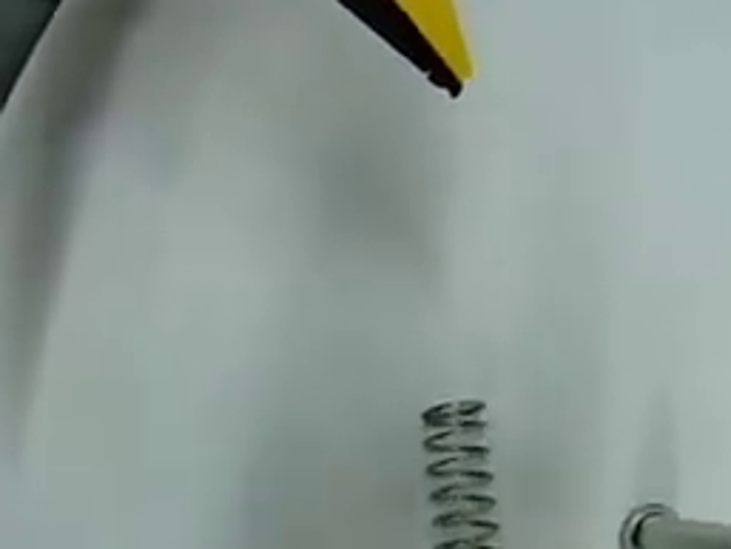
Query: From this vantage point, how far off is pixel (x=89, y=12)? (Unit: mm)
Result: It's roughly 205mm from the lens.
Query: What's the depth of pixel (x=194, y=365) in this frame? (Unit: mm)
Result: About 152mm.
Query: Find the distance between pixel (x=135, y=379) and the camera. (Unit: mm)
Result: It's about 152mm away.
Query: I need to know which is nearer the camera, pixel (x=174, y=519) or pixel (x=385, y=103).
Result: Pixel (x=174, y=519) is nearer the lens.
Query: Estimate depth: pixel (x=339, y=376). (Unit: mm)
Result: I'd estimate 147mm.
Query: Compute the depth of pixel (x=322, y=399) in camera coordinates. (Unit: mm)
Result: The camera is 145mm from pixel (x=322, y=399).
